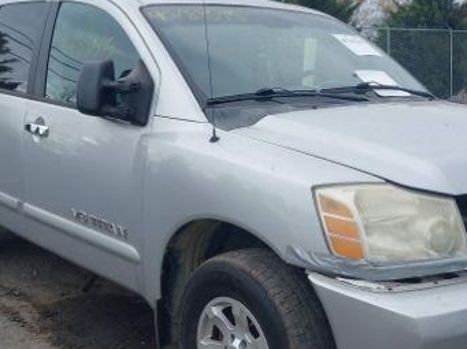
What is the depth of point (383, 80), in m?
3.975
